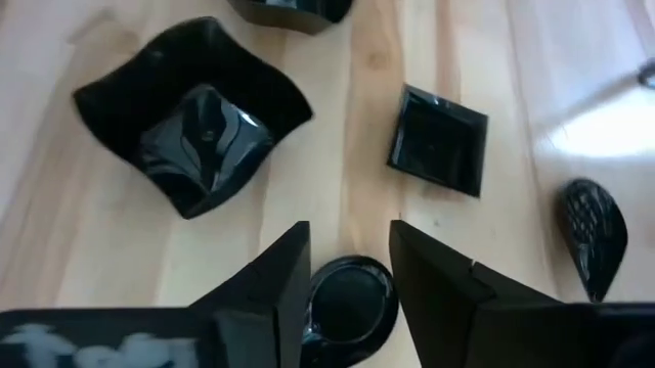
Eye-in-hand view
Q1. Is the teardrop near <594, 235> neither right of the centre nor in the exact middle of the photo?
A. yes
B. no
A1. B. no

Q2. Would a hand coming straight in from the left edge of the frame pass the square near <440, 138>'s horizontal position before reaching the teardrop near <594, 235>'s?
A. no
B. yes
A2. B. yes

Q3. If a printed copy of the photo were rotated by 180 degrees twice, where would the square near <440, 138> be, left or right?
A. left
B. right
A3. B. right

